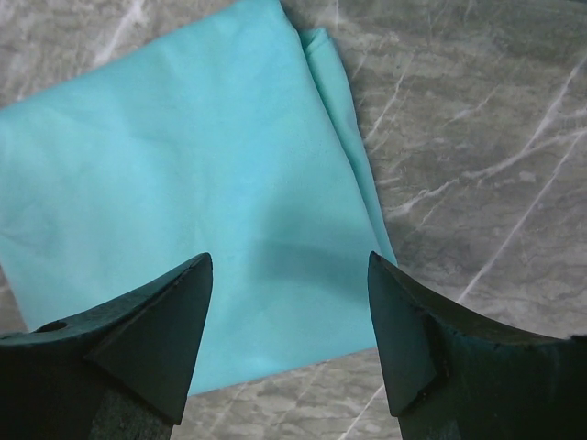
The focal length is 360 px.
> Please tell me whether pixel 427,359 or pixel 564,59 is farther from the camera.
pixel 564,59
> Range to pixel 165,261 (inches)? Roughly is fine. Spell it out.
eight inches
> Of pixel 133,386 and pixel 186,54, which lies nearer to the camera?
pixel 133,386
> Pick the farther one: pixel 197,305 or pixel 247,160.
pixel 247,160
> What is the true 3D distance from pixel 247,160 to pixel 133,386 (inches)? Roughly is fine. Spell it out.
five inches
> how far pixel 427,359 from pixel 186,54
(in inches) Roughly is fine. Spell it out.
seven inches
